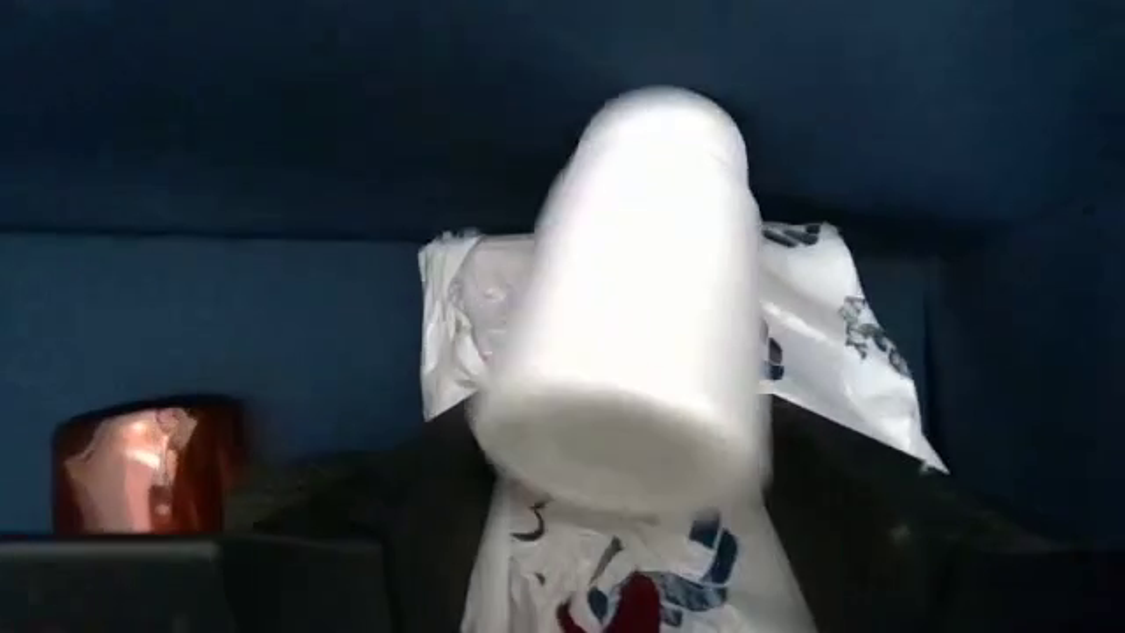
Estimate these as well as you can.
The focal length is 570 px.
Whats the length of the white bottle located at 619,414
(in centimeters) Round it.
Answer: 7 cm
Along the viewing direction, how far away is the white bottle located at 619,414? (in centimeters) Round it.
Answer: 7 cm
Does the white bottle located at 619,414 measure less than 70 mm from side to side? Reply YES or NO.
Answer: YES
